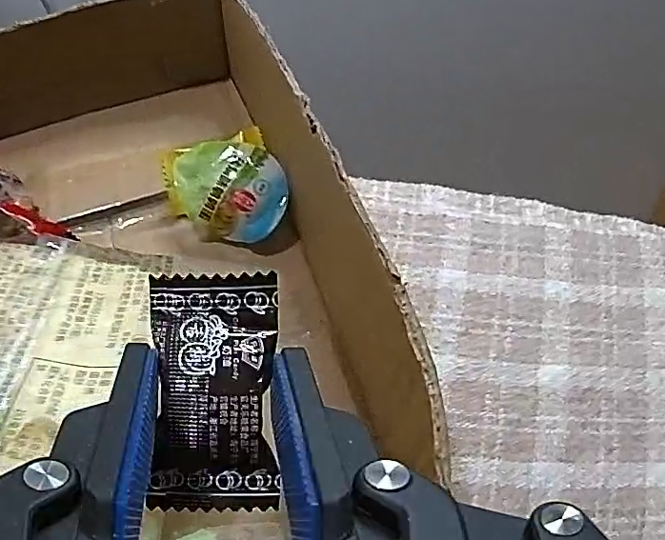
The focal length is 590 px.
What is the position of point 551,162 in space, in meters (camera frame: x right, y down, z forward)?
(0.281, -0.127, 0.699)

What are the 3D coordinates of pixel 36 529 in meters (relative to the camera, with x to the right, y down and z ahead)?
(-0.036, 0.035, 0.064)

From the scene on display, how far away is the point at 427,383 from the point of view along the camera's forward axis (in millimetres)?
141

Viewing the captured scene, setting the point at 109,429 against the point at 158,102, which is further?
the point at 158,102

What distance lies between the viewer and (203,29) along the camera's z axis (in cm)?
27.1

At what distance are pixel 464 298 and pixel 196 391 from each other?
0.139m

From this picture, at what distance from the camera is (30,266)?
0.173 m

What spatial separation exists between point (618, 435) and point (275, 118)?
185 millimetres

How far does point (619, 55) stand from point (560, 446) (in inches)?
20.49

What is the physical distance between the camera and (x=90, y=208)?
245mm

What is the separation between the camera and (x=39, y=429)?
126mm

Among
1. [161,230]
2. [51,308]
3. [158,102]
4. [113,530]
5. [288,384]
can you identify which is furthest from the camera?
[158,102]

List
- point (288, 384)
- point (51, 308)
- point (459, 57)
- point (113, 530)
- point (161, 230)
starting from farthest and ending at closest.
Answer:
point (459, 57)
point (161, 230)
point (51, 308)
point (288, 384)
point (113, 530)

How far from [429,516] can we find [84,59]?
0.270 m

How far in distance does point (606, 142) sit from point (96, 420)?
705mm

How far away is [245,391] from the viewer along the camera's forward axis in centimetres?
11.5

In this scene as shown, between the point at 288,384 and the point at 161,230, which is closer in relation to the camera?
the point at 288,384

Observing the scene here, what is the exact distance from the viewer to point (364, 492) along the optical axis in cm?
7.8

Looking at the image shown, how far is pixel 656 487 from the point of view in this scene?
7.23 inches

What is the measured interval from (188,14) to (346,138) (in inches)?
18.66

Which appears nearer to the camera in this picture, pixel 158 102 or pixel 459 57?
pixel 158 102

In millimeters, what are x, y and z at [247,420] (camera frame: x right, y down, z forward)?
(-16, 30, 113)

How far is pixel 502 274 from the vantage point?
234mm
